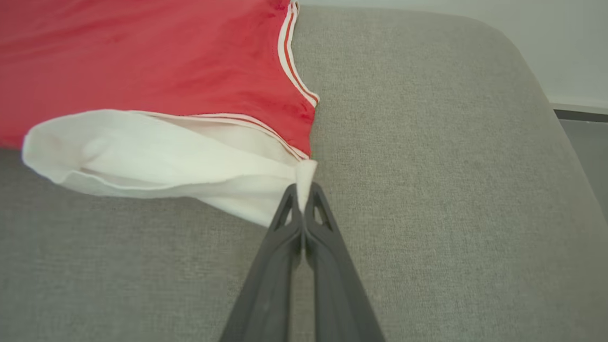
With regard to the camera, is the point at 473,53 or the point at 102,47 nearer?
the point at 102,47

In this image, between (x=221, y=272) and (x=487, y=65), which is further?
(x=487, y=65)

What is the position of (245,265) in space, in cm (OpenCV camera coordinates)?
(-4.0, 6.6, 18.1)

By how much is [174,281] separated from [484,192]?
250mm

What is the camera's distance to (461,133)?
0.802ft

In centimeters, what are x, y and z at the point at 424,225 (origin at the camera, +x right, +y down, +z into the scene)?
(9.3, 4.2, 19.9)

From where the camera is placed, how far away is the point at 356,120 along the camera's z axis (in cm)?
24.1

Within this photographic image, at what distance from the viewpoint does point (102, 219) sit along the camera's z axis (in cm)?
18.9

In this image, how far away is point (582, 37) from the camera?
507mm

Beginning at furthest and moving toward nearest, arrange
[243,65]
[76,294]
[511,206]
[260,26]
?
[260,26], [243,65], [511,206], [76,294]

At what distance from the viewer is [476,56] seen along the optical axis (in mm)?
314

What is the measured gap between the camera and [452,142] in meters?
0.24

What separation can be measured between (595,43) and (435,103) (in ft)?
1.91

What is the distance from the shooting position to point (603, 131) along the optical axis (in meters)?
0.72

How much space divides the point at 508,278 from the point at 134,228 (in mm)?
277

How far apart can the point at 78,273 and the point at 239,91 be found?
180 millimetres

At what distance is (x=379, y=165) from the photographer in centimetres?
22.0

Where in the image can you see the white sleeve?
(145, 155)
